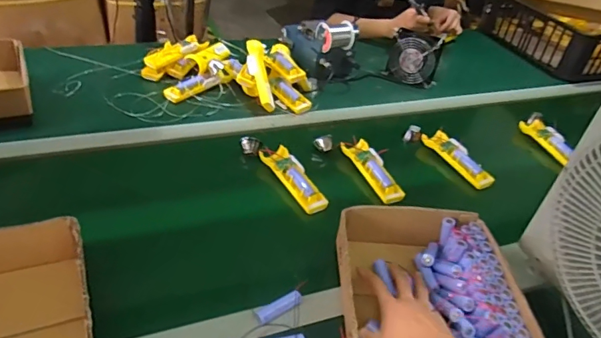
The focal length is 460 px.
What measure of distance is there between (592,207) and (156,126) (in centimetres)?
74.3

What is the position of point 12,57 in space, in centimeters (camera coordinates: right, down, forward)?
(-61.8, -23.9, 98.6)

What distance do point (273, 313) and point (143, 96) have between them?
1.963 ft

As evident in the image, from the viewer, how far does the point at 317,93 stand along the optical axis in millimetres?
1116

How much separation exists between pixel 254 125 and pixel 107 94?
0.329 metres

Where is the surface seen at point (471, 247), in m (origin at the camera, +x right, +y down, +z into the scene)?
(0.240, 0.110, 0.655)

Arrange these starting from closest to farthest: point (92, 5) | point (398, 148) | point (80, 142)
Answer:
point (80, 142), point (398, 148), point (92, 5)

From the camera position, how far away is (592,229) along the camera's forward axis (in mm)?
536

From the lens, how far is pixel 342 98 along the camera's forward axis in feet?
3.769

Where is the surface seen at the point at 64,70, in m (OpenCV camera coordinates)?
(-0.528, -0.220, 1.028)

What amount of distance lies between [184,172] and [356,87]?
487 millimetres

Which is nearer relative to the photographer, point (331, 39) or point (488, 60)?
point (331, 39)

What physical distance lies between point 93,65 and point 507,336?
101.5cm

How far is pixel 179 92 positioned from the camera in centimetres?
99.5

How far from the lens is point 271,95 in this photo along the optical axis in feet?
3.305

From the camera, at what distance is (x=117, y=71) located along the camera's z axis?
1072 mm

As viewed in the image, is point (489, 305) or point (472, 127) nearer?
point (489, 305)

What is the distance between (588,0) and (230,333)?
1280 mm

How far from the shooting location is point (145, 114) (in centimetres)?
94.9

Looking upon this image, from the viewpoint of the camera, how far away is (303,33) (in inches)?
46.59

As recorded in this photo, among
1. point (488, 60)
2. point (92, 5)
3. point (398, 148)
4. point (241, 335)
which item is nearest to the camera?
point (241, 335)

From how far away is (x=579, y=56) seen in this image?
1.302 m

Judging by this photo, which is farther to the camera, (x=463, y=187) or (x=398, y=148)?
(x=398, y=148)
